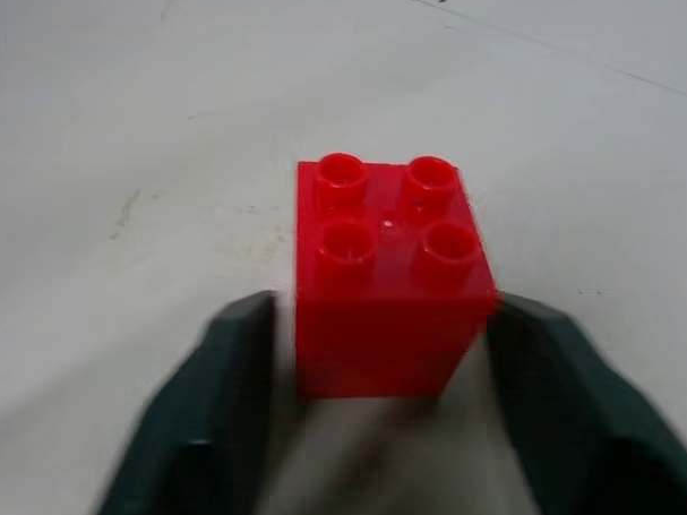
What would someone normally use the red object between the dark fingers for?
It is normally snapped together with matching pieces to build things during play.
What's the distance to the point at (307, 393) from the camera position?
9.3 cm
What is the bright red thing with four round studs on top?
It is a red plastic toy building brick.
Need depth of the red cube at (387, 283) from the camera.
7.2 cm
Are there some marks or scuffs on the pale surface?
Yes, there are a few.
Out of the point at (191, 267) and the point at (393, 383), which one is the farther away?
The point at (191, 267)
